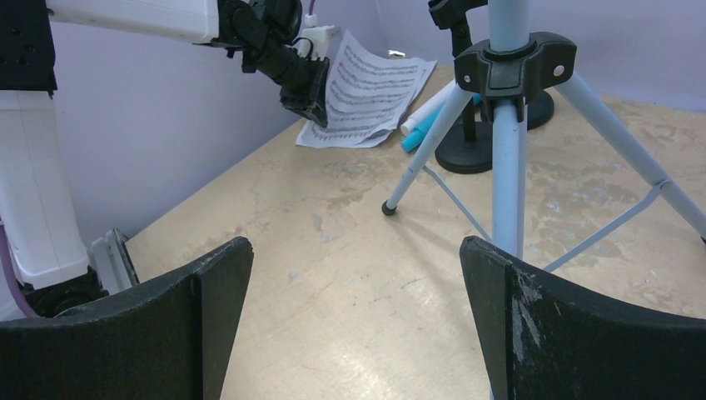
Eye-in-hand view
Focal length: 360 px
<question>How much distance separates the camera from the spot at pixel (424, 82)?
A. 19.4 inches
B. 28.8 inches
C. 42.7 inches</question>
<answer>B</answer>
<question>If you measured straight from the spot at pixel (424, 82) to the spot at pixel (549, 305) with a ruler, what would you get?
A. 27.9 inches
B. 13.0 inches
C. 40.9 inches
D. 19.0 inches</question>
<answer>A</answer>
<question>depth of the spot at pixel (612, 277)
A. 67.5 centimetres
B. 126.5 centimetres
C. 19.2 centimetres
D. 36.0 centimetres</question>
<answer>D</answer>
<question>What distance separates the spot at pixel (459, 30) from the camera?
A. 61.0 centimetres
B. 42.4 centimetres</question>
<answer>B</answer>
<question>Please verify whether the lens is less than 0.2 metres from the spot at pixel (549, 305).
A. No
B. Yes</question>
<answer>B</answer>
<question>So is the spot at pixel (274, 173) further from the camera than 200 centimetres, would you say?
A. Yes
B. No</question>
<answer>B</answer>
